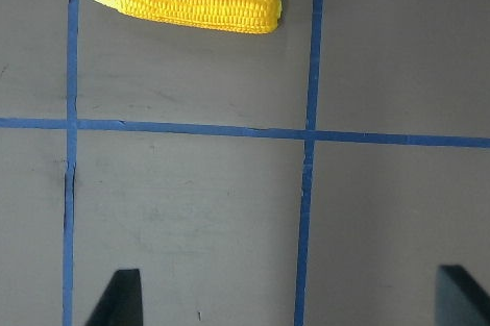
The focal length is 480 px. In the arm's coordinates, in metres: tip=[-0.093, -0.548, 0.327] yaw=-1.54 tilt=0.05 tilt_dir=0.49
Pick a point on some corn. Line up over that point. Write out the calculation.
Corn: at (187, 2)
Going straight down, the gripper lands at: (267, 143)
Error right in the picture ≈ -0.071 m
Error up in the picture ≈ 0.134 m
Picture right, in the arm's axes = (cos(yaw), sin(yaw)) = (cos(-1.54), sin(-1.54)) = (0.031, -1.000)
Picture up, in the arm's axes = (-sin(yaw), cos(yaw)) = (1.000, 0.031)
Move = error right · picture right + error up · picture up = -0.071 · (0.031, -1.000) + 0.134 · (1.000, 0.031) = (0.132, 0.075) m
New position = tip + move = (-0.093, -0.548) + (0.132, 0.075) = (0.039, -0.473) m
Distance to move = √(0.132² + 0.075²) = 0.152 m
Already lined up (within 0.02 m)? 0.152 ≥ 0.02, so no
